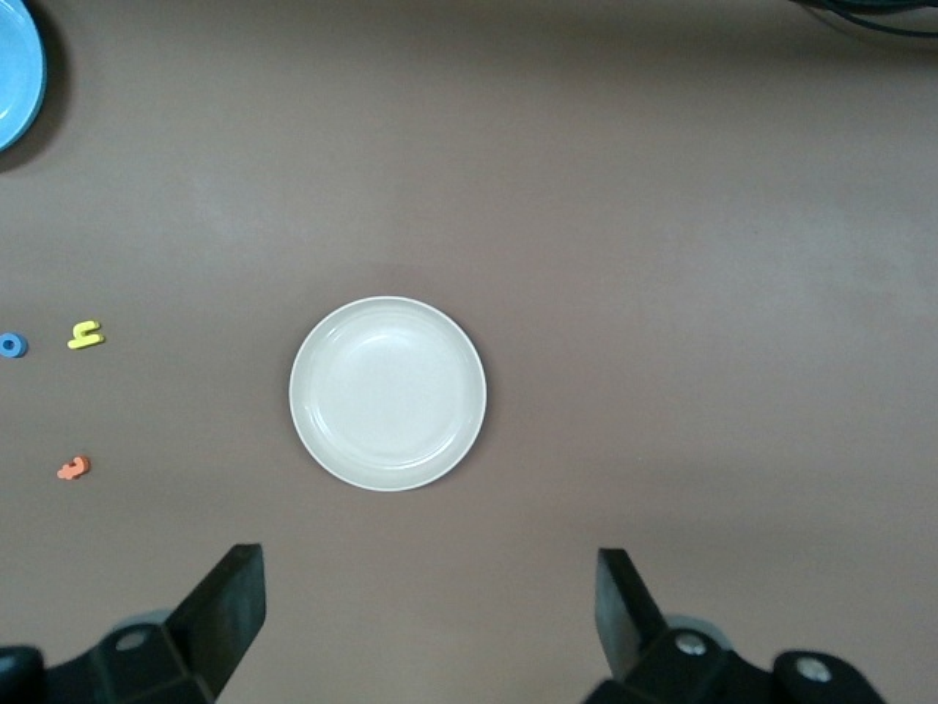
**Let me know whether the beige plate at pixel (389, 390) exceeds 100 mm in width. Reply YES or NO.**
YES.

**what is distance of the beige plate at pixel (389, 390) to the camera
Answer in a sentence.**
From where the picture was taken, the beige plate at pixel (389, 390) is about 595 mm away.

